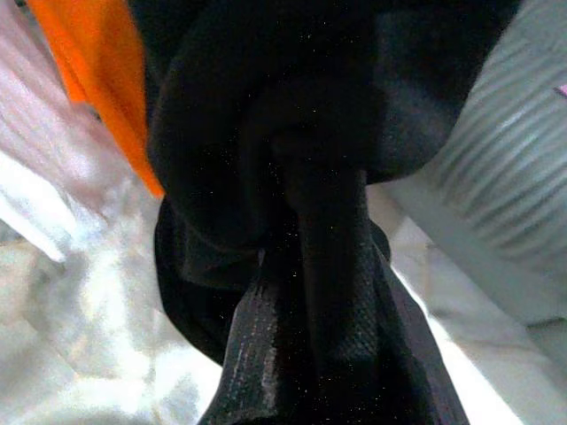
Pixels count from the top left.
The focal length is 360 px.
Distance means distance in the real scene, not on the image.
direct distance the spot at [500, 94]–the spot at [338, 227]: 0.484 metres
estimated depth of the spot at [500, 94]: 0.437 metres
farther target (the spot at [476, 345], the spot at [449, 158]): the spot at [476, 345]
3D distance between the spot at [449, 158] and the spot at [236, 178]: 0.472 metres
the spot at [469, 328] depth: 0.699 metres
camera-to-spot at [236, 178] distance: 0.065 metres
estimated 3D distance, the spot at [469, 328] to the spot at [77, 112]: 0.835 metres
